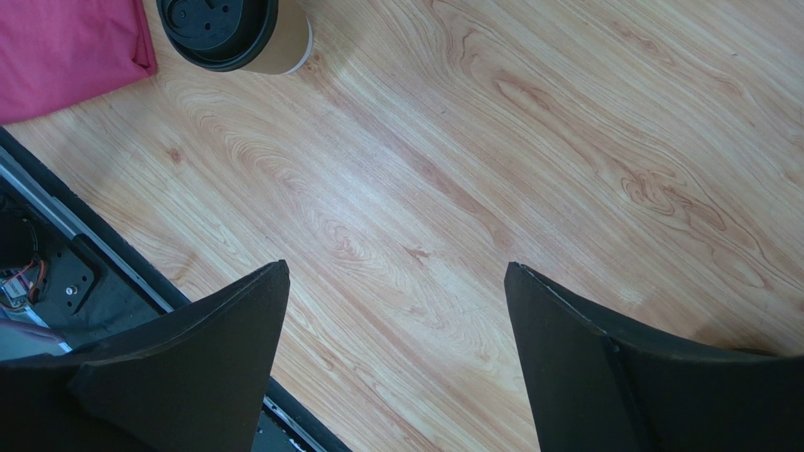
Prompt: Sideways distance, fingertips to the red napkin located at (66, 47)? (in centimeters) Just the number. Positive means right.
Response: -32.1

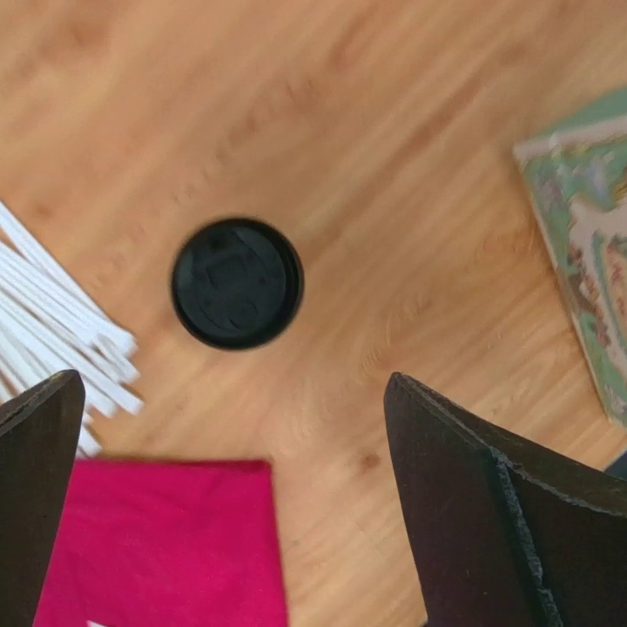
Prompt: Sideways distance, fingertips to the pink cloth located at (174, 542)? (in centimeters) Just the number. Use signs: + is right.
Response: -4.9

